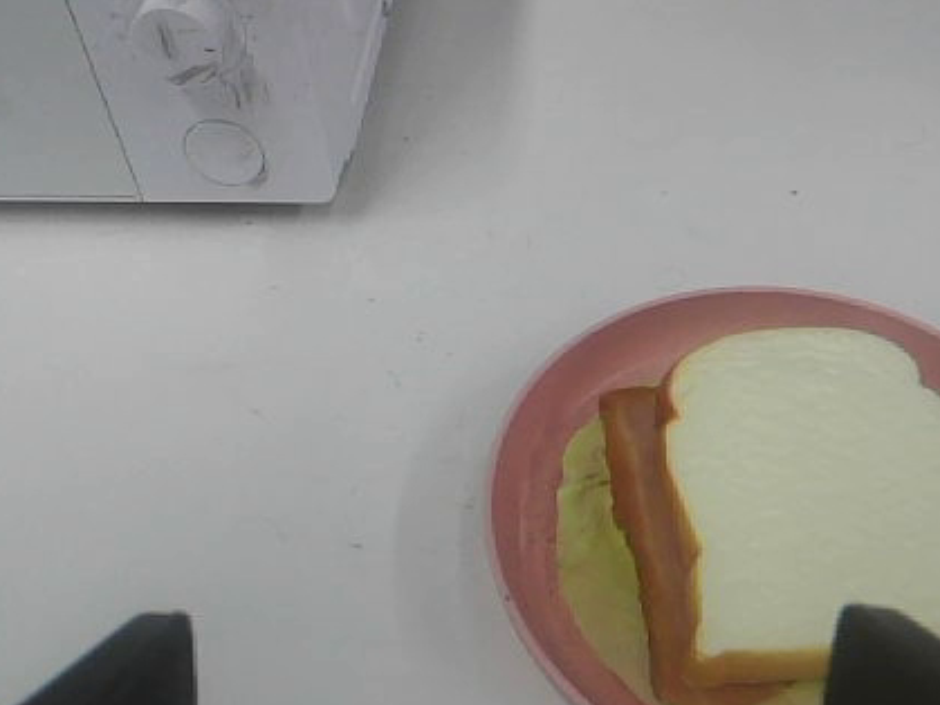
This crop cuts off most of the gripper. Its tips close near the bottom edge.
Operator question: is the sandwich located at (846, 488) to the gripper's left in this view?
no
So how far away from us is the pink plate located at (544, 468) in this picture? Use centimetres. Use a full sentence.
The camera is separated from the pink plate located at (544, 468) by 42.5 cm.
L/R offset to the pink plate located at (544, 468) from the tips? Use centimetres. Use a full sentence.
The side offset from the fingertips to the pink plate located at (544, 468) works out to 1.9 cm right.
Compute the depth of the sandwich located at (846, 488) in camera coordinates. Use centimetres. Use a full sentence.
The z-distance from the camera to the sandwich located at (846, 488) is 36.8 cm.
